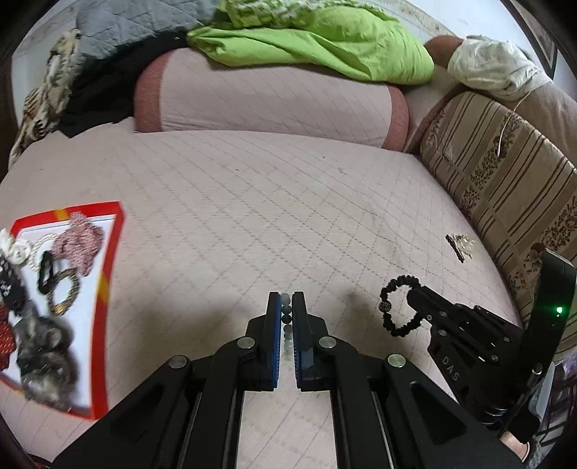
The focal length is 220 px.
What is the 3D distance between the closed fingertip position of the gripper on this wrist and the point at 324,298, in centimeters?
12.5

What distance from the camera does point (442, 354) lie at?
0.331 feet

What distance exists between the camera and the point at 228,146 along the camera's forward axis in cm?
40.7

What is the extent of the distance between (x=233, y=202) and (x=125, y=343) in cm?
23.2

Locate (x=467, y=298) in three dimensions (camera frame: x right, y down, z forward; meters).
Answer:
(0.306, 0.096, 0.275)

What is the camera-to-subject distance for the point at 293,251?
280 mm

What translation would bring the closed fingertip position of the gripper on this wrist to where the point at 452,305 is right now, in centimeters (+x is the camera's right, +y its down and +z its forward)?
(14.9, 2.2, 2.3)

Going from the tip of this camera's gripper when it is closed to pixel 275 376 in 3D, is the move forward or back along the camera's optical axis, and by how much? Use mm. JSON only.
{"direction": "back", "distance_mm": 66}

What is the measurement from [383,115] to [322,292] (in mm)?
548

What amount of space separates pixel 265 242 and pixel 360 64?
0.522m

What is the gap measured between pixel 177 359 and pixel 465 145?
70.2 centimetres

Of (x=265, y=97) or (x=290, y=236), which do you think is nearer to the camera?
(x=290, y=236)

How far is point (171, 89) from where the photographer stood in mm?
383

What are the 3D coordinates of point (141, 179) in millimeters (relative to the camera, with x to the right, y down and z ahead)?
(-245, -105, 304)

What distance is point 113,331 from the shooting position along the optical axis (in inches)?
6.40

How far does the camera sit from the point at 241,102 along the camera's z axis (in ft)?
1.459

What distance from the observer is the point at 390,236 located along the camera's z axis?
0.330 metres

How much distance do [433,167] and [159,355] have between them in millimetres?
760

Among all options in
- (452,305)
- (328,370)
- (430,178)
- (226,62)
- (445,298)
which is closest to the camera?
(328,370)

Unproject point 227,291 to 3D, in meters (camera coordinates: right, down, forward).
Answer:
(-0.064, 0.053, 0.228)

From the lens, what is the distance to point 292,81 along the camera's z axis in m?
0.437

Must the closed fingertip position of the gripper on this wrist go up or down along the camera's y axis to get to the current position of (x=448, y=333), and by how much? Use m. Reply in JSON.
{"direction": "down", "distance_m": 0.031}

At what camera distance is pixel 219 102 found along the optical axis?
1.423ft

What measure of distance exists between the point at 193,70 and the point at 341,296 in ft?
1.852

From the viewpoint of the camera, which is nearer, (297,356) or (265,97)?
(297,356)

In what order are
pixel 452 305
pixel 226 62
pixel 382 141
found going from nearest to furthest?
pixel 452 305
pixel 226 62
pixel 382 141

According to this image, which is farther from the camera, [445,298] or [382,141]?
[382,141]
